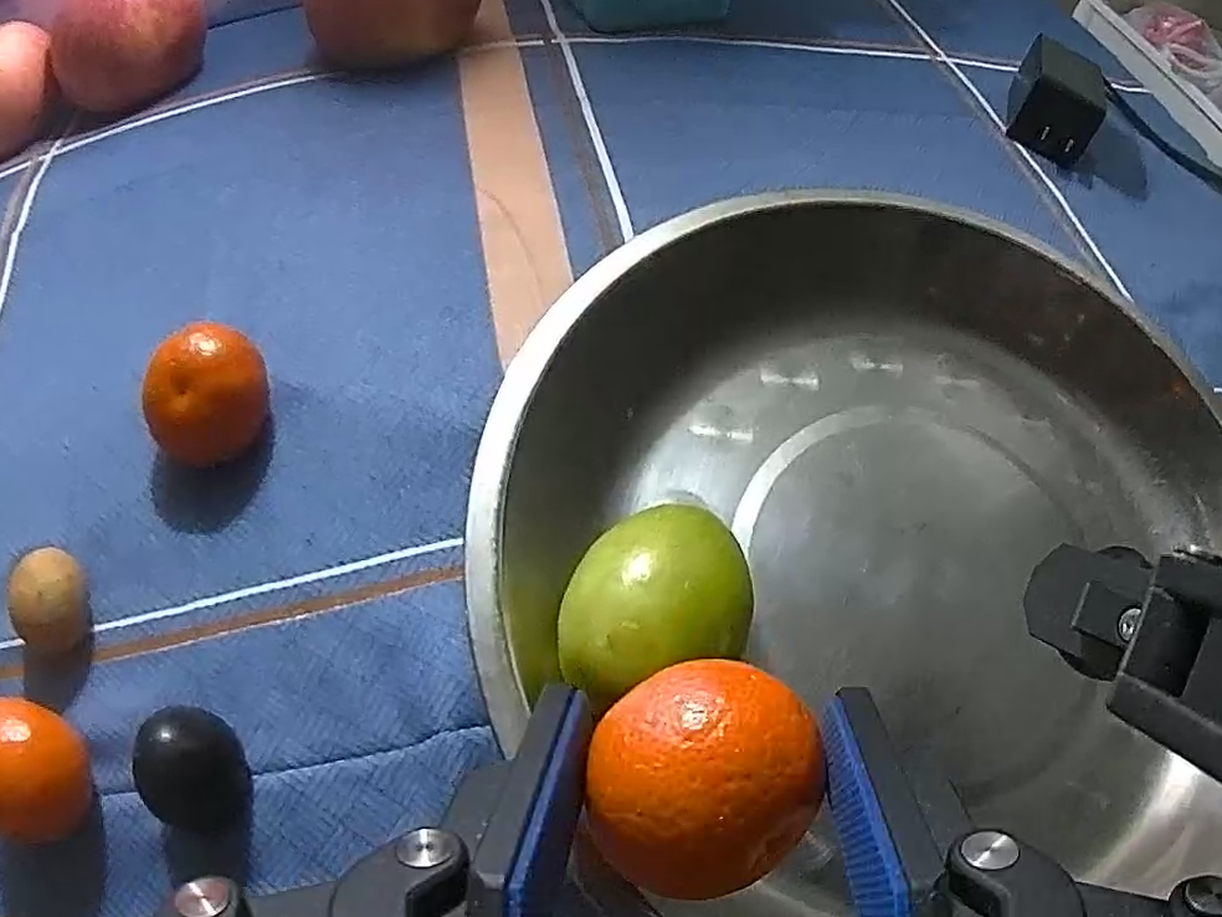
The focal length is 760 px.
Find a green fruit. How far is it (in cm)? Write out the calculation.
Position in the image: (655, 599)
Opposite edges: (557, 632), (746, 563)
Apparent size = sqrt((746 - 557)^2 + (632 - 563)^2) = 201 px
Physical size ≈ 4.2 cm
Distance from the camera = focal length * physical size / apparent size = 760 * 4.2 / 201 = 15.9 cm
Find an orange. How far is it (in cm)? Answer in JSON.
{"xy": [704, 779], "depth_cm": 9.9}
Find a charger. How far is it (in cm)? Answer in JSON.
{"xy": [1058, 98], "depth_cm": 28.6}
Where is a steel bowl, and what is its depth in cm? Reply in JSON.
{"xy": [1120, 326], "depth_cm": 22.0}
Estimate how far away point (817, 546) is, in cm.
19.9
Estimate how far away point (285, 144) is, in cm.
23.4
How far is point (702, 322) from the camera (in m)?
0.209
